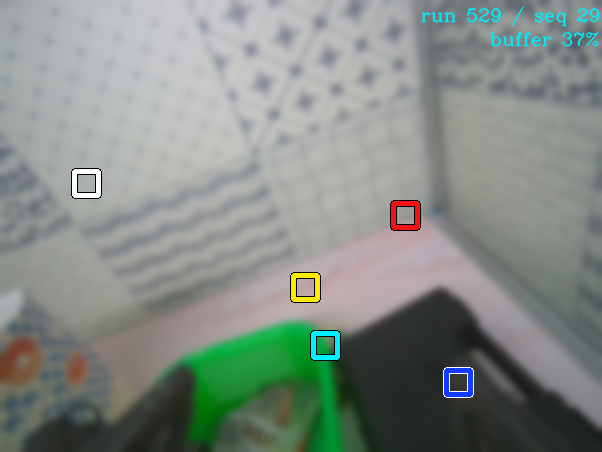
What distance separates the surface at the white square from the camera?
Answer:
58.5 cm
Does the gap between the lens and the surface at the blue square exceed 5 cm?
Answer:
Yes
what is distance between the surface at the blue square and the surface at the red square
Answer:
65.0 cm
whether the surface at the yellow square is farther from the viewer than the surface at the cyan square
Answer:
Yes
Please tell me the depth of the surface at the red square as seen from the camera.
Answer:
69.1 cm
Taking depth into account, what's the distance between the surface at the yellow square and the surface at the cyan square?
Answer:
25.6 cm
